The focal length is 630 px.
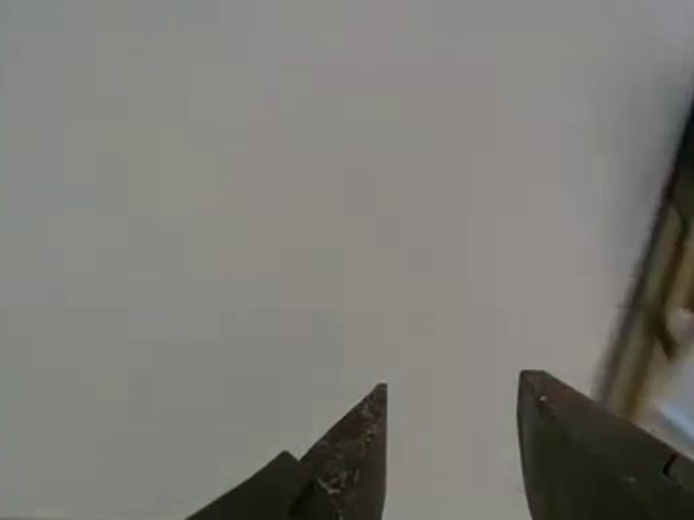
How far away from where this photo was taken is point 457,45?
0.739 ft

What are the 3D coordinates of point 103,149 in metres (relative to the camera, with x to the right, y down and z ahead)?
(-0.071, -0.032, 0.187)

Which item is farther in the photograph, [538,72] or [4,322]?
[538,72]

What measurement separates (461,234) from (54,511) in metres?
0.148

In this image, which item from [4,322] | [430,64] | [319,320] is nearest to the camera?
[4,322]

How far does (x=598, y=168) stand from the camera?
0.768 ft

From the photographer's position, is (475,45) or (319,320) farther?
(475,45)

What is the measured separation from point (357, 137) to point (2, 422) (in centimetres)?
13.4

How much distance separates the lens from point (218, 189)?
0.638ft

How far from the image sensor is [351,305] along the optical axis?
0.656 ft

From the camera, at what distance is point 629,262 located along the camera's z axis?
23.2cm

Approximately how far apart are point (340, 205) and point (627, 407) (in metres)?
0.128

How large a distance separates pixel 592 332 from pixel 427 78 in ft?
0.358

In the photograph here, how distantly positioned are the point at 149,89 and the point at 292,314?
8.0cm

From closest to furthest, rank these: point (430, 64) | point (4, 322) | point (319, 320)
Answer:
1. point (4, 322)
2. point (319, 320)
3. point (430, 64)

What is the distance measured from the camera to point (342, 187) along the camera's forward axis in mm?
205

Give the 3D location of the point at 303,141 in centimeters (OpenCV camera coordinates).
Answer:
(-1.4, -3.8, 20.4)

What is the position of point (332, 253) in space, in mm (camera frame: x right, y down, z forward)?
(-4, -2, 201)

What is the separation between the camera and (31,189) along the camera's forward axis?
0.592 ft

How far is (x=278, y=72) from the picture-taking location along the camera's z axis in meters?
0.206

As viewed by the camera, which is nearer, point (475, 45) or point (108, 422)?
point (108, 422)

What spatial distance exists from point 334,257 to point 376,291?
18mm

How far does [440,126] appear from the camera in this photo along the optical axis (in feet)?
0.717
